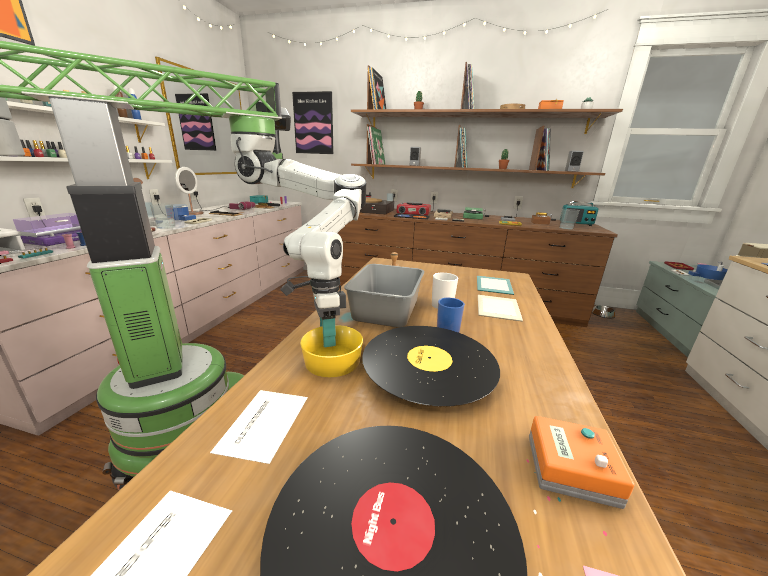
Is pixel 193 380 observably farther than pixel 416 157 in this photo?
No

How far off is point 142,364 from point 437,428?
100.9cm

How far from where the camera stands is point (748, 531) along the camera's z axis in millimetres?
1180

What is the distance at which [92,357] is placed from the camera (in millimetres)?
1627

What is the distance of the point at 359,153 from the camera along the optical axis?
10.483 ft

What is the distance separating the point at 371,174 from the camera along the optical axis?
10.621 feet

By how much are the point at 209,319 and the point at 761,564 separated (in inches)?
117.85

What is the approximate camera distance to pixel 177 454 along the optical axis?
49.2cm

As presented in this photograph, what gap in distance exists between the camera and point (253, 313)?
8.871 feet

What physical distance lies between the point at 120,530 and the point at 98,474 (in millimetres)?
1334

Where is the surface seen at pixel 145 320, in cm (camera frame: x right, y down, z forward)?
(-75.5, 10.3, 100.0)

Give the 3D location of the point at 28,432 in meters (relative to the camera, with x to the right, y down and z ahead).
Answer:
(-1.666, 0.677, 1.482)

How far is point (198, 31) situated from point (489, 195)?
2868 millimetres

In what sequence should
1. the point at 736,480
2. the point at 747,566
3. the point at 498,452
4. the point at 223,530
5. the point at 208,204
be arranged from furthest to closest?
1. the point at 208,204
2. the point at 736,480
3. the point at 747,566
4. the point at 498,452
5. the point at 223,530

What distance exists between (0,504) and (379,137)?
10.490 feet

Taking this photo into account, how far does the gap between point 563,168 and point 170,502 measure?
3311mm

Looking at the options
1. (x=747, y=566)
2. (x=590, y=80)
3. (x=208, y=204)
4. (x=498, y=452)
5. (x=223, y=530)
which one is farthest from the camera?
(x=208, y=204)

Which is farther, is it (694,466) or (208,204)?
(208,204)

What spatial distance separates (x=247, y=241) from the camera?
2.688m

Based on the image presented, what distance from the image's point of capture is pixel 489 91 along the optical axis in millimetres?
2739

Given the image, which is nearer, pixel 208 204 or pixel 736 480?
pixel 736 480

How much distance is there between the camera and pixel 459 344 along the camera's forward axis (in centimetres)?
76.2

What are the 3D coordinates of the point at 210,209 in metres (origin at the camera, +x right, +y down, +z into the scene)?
(-1.534, -0.694, 2.796)
